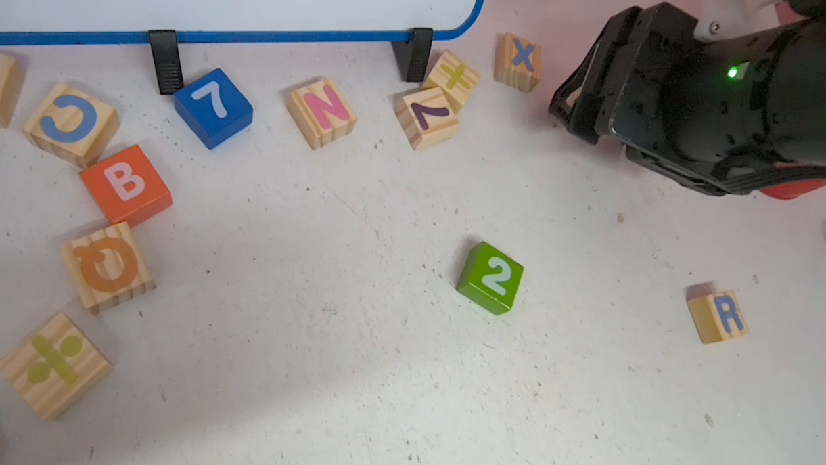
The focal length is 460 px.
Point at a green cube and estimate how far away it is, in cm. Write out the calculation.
Location: (489, 279)
Edges: (466, 263), (515, 294)
Span in pixels = sqrt((515 - 466)^2 + (294 - 263)^2) = 58 px
Real span ≈ 3.3 cm
Depth = focal length * real span / span in pixels = 460 * 3.3 / 58 = 26.2 cm
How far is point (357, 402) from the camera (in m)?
0.232
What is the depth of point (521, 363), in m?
0.267
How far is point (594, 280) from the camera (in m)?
0.300
